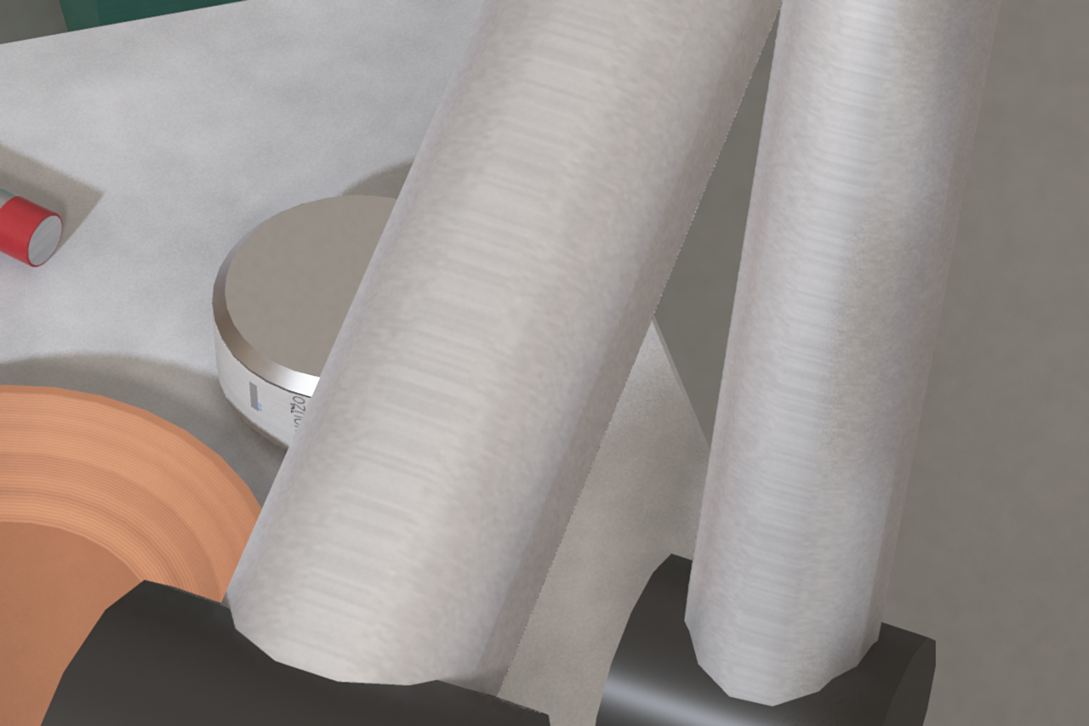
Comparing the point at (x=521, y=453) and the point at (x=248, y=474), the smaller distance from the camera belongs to the point at (x=521, y=453).
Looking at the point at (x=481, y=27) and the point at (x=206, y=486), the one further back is the point at (x=206, y=486).
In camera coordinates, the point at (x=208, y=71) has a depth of 127.3 centimetres.
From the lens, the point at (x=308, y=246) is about 116.8 centimetres away.
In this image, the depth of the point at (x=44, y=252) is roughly 120.9 centimetres.
